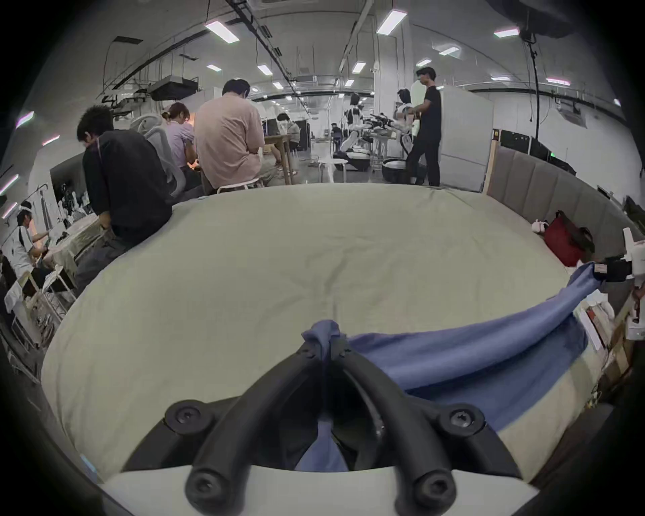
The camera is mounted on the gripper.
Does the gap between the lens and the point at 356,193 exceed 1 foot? Yep.
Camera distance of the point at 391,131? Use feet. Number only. 8.9
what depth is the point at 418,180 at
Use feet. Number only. 8.5
